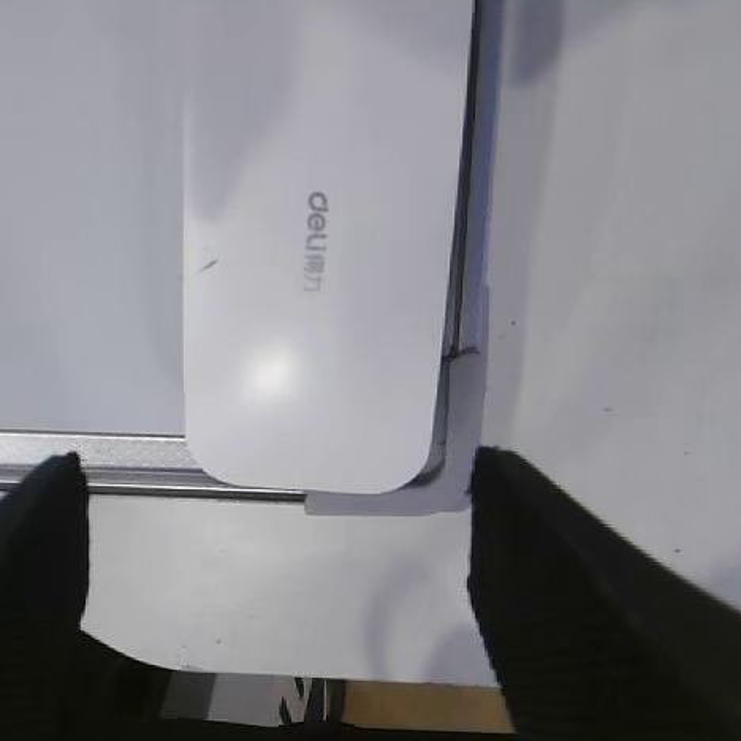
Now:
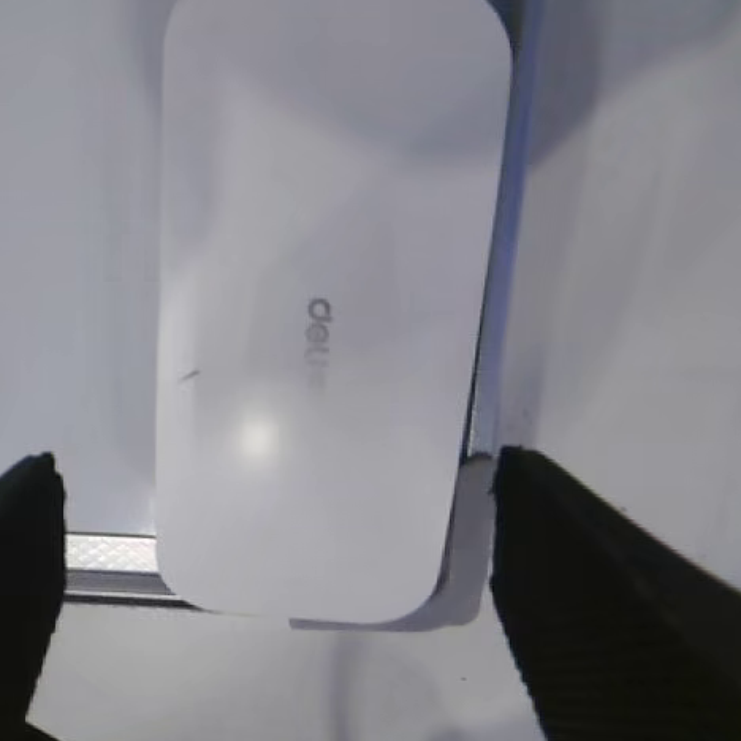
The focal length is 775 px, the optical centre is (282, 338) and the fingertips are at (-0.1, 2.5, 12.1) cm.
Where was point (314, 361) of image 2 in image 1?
[314, 249]
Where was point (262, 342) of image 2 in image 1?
[269, 234]
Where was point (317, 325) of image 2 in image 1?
[316, 215]
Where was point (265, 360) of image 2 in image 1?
[271, 252]
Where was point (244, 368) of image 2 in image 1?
[255, 261]
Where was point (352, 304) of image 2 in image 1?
[344, 201]
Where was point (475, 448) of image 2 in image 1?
[464, 344]
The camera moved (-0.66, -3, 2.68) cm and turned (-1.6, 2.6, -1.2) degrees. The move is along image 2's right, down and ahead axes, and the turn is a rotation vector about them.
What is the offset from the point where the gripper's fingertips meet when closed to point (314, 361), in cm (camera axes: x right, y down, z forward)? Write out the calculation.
Match in image 1: (314, 249)
Lens distortion: small
With the camera's turn undone = (314, 249) rotated by (1.6, -2.6, 1.2) degrees = (281, 227)
Shift in y = 227 - 361 = -134 px
Pixels from centre = 227 - 338 = -111 px
Depth = (focal length × move down - pixels from centre × move ahead) / shift = (775 × (-3) - (-111) × 2.68) / (-134) = (-2325 - (-297.48)) / (-134) = -2027.52 / (-134) = 15.1 cm
Right of the camera = (x - centre x) × depth / focal length = (314 - 282) × 15.1 / 775 = 0.6 cm
Down from the camera = (y - centre y) × depth / focal length = (361 - 338) × 15.1 / 775 = 0.4 cm
Offset = (right, down, depth) - fingertips = (0.6, 0.4, 15.1) - (-0.1, 2.5, 12.1) = (0.7, -2.1, 3.0) cm
Is that point where the fingertips would close? no
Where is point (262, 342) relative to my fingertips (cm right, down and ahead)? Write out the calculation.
Match in image 1: (269, 234)
Lens distortion: small
With the camera's turn undone = (269, 234) rotated by (1.6, -2.6, 1.2) degrees = (236, 211)
Shift in y = 211 - 342 = -131 px
Pixels from centre = 211 - 338 = -127 px
Depth = (focal length × move down - pixels from centre × move ahead) / shift = (775 × (-3) - (-127) × 2.68) / (-131) = (-2325 - (-340.36)) / (-131) = -1984.64 / (-131) = 15.1 cm
Right of the camera = (x - centre x) × depth / focal length = (262 - 282) × 15.1 / 775 = -0.4 cm
Down from the camera = (y - centre y) × depth / focal length = (342 - 338) × 15.1 / 775 = 0.1 cm
Offset = (right, down, depth) - fingertips = (-0.4, 0.1, 15.1) - (-0.1, 2.5, 12.1) = (-0.3, -2.4, 3.0) cm
Is that point where the fingertips would close? no
